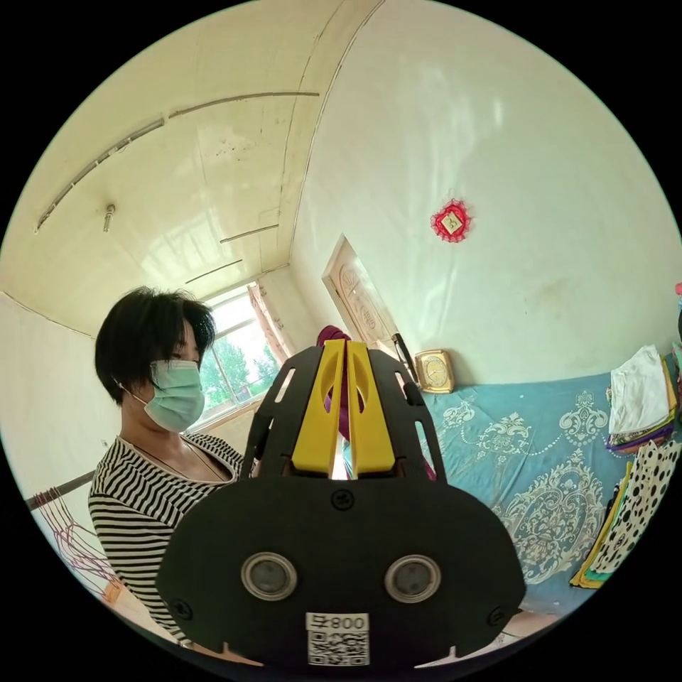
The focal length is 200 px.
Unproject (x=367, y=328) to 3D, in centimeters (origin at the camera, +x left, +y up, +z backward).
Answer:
(-36.4, 26.7, -293.2)

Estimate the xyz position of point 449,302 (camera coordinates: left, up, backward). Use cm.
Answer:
(-83.7, 34.8, -141.9)

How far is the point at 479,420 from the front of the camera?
1050mm

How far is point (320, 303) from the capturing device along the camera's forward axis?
386.1 cm

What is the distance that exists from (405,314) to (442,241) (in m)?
0.85

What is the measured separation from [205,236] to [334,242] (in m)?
2.00

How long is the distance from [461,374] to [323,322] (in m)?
3.01

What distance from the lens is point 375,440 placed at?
66 mm

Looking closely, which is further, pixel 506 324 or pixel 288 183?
pixel 288 183

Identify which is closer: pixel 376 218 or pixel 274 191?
pixel 376 218

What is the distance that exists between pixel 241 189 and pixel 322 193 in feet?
3.51

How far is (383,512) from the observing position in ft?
0.14

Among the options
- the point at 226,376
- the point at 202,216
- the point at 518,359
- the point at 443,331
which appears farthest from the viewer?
the point at 226,376

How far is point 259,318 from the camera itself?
4109mm

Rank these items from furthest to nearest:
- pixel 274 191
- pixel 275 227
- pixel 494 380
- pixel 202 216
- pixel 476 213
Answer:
pixel 275 227 → pixel 274 191 → pixel 202 216 → pixel 494 380 → pixel 476 213

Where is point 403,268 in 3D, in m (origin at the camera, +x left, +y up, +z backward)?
(-0.544, 0.702, -1.678)

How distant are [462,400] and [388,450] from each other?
1674 mm

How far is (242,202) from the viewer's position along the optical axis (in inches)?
83.01

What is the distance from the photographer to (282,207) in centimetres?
261.3

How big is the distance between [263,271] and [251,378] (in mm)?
2498

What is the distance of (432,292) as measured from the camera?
4.972ft

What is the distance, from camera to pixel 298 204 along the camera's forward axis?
270.9 cm

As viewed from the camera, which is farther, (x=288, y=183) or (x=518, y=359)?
(x=288, y=183)
